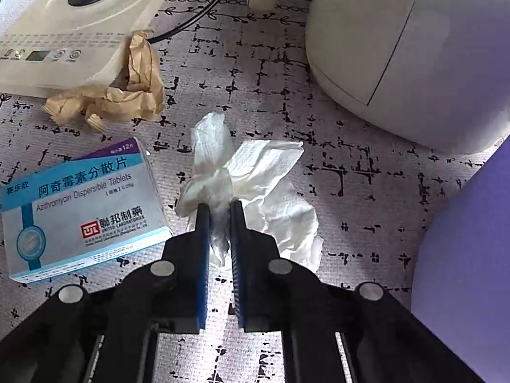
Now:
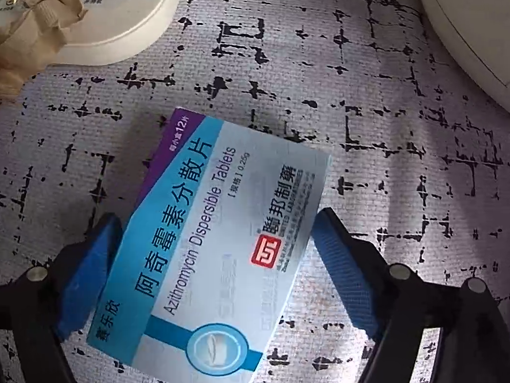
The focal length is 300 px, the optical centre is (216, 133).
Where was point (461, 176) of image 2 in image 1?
[327, 180]
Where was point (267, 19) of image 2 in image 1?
[181, 77]
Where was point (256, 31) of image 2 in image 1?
[172, 85]
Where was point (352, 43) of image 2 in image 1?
[239, 90]
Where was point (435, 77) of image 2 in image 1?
[310, 110]
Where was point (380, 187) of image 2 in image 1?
hidden
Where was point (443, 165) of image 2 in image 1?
[307, 171]
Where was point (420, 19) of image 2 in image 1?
[306, 69]
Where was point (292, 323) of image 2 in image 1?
hidden
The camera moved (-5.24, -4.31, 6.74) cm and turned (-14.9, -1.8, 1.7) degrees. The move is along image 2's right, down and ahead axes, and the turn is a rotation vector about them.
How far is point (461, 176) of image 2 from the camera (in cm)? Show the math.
Match in image 1: (327, 180)
Lens distortion: too large to triangulate
Depth by eye ≈ 11.9 cm
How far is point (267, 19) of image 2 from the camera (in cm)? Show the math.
Match in image 1: (181, 77)
Lens distortion: too large to triangulate
Depth by eye ≈ 15.8 cm
